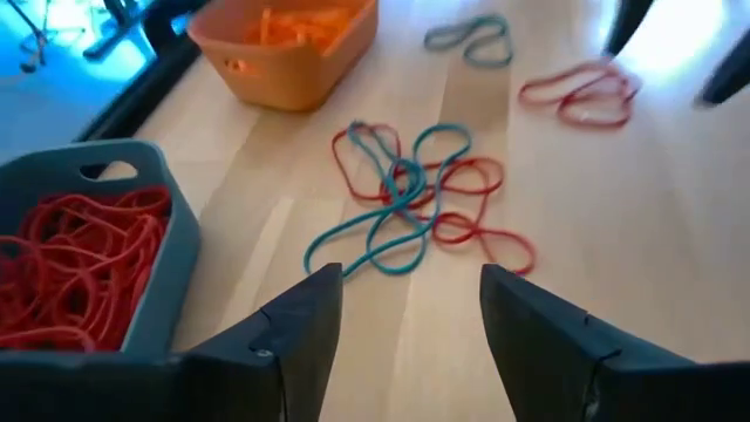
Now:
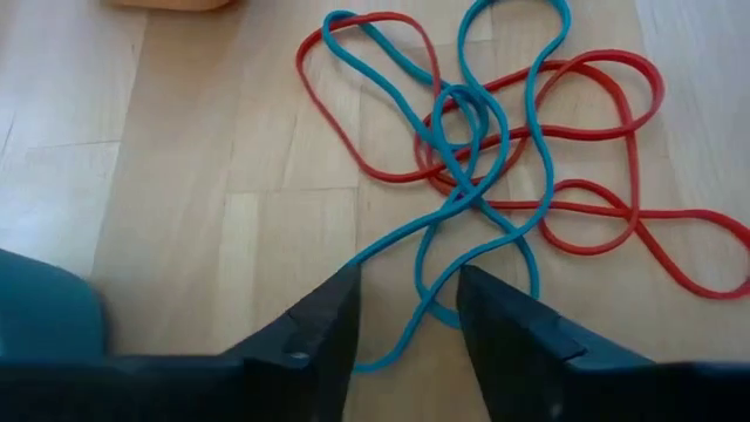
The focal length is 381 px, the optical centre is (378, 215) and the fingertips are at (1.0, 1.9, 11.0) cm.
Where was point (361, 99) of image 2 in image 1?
[360, 162]
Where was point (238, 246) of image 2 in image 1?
[277, 219]
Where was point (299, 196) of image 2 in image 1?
[315, 200]
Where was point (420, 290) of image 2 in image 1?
[367, 249]
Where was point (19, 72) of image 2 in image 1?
[184, 127]
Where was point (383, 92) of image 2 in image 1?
[372, 160]
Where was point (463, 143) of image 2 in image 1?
[404, 187]
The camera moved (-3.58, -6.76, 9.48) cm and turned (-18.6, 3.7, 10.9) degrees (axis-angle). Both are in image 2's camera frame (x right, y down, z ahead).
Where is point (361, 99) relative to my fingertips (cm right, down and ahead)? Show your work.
Same point in image 1: (360, 162)
Lens distortion: small
With the camera's turn undone = (360, 162) rotated by (18.6, -3.7, -10.9) degrees = (308, 32)
Parallax in y = 32 - 99 = -67 px
Pixels from centre = 32 - 215 = -183 px
Depth = (focal length * move down - pixels from centre * move ahead) / parallax = (381 * (-6.76) - (-183) * 9.48) / (-67) = (-2575.56 - (-1734.84)) / (-67) = -840.72 / (-67) = 12.5 cm
Right of the camera = (x - centre x) * depth / focal length = (361 - 378) * 12.5 / 381 = -0.6 cm
Down from the camera = (y - centre y) * depth / focal length = (99 - 215) * 12.5 / 381 = -3.8 cm
Offset = (right, down, depth) - fingertips = (-0.6, -3.8, 12.5) - (1.0, 1.9, 11.0) = (-1.6, -5.7, 1.5) cm
Would closing now pinch that exact spot? no
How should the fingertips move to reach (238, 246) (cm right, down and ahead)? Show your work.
Same point in image 1: (277, 219)
Lens distortion: small
With the camera's turn undone = (277, 219) rotated by (18.6, -3.7, -10.9) degrees = (236, 114)
Parallax in y = 114 - 246 = -132 px
Pixels from centre = 114 - 215 = -101 px
Depth = (focal length * move down - pixels from centre * move ahead) / parallax = (381 * (-6.76) - (-101) * 9.48) / (-132) = (-2575.56 - (-957.48)) / (-132) = -1618.08 / (-132) = 12.3 cm
Right of the camera = (x - centre x) * depth / focal length = (238 - 378) * 12.3 / 381 = -4.5 cm
Down from the camera = (y - centre y) * depth / focal length = (246 - 215) * 12.3 / 381 = 1.0 cm
Offset = (right, down, depth) - fingertips = (-4.5, 1.0, 12.3) - (1.0, 1.9, 11.0) = (-5.5, -0.9, 1.3) cm
Would closing now pinch that exact spot? no
